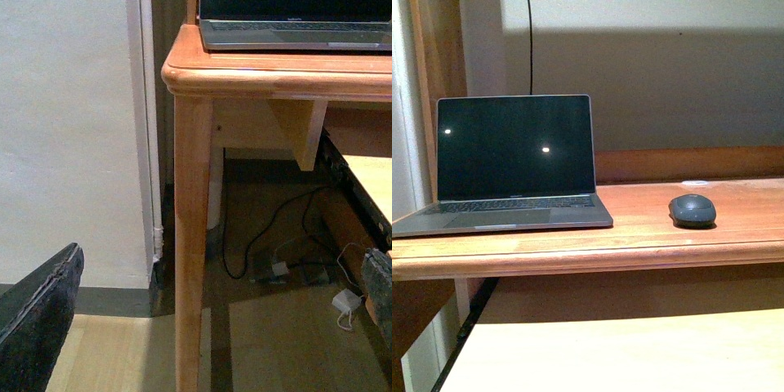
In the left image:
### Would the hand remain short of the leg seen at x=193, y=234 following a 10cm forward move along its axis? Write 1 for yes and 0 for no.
1

